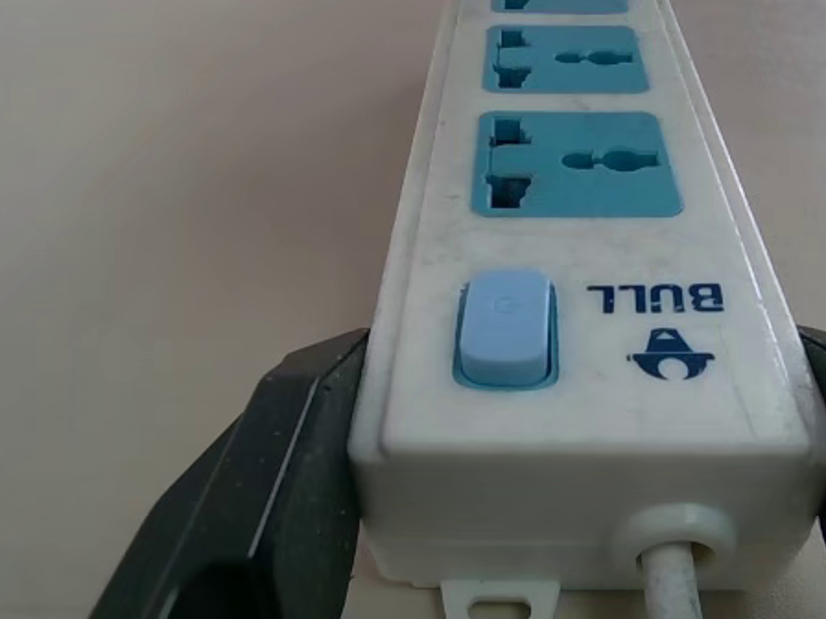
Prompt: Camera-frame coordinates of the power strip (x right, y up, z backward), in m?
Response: [0.009, -0.011, -0.085]

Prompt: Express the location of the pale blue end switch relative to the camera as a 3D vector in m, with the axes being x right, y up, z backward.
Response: [0.000, -0.002, -0.089]

